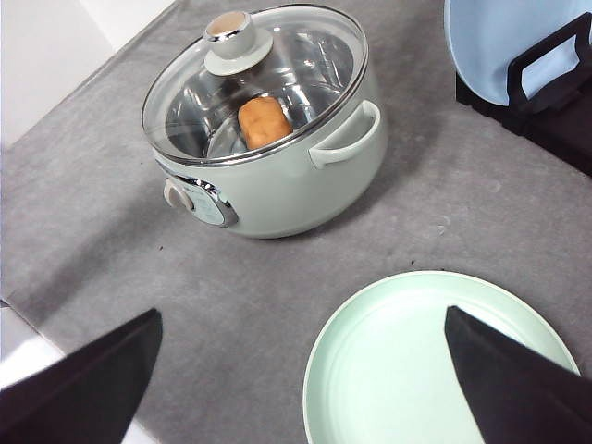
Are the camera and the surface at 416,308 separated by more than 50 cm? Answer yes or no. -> No.
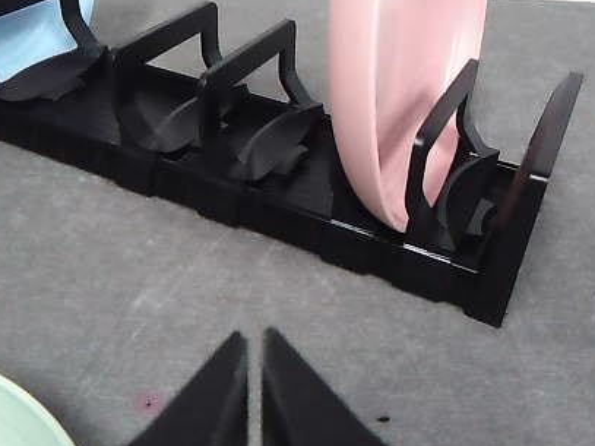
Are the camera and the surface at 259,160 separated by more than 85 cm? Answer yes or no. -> No.
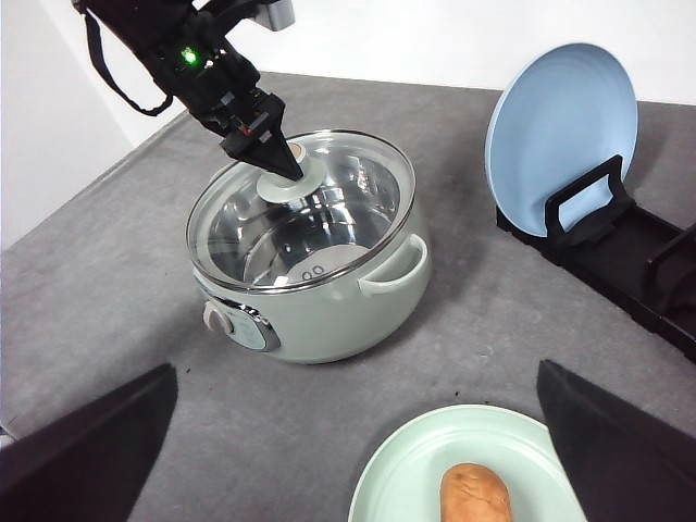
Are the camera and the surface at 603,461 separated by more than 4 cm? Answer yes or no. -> Yes.
